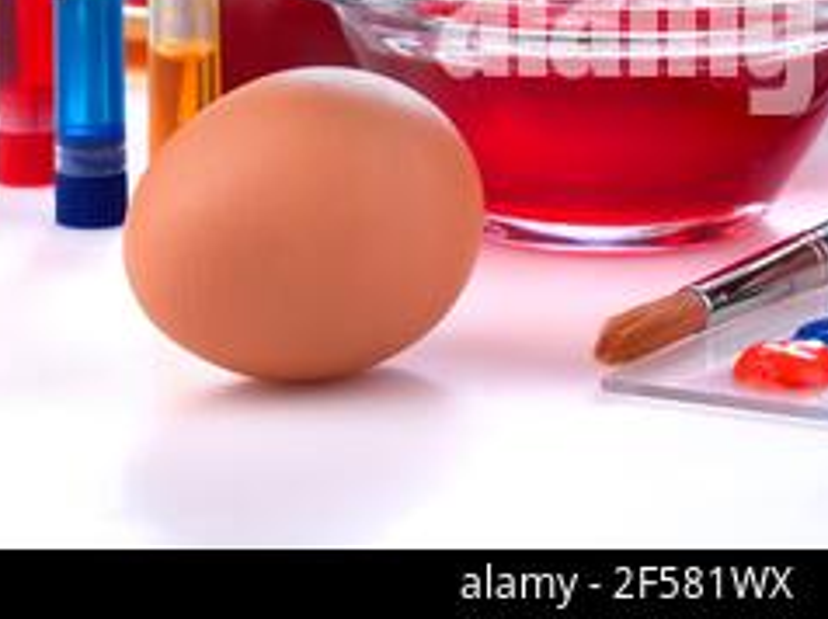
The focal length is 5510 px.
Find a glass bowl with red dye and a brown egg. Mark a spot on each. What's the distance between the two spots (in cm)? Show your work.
Glass bowl with red dye: at (617, 43), depth ≈ 93.8 cm
Brown egg: at (307, 227), depth ≈ 87.1 cm
Offset across the image ≈ 5.7 cm
Depth offset = 93.8 - 87.1 = 6.7 cm
Distance = √(offset across the image² + depth offset²) = √(5.7² + 6.7²) = 8.8 cm
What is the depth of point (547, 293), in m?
0.94
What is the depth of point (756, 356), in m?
0.89
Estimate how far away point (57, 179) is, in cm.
98.3
